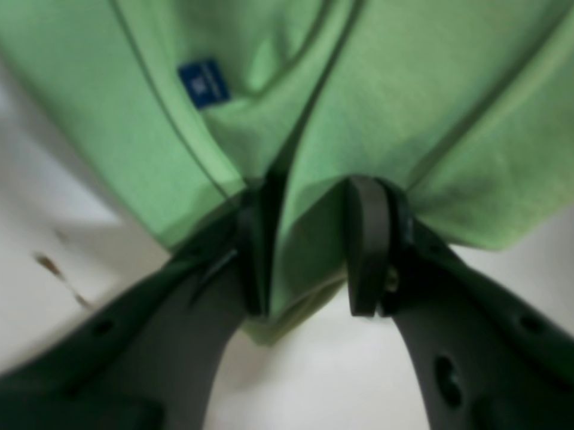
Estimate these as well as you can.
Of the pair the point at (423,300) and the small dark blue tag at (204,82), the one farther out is the small dark blue tag at (204,82).
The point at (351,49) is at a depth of 11 cm.
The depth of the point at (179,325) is 7 cm.
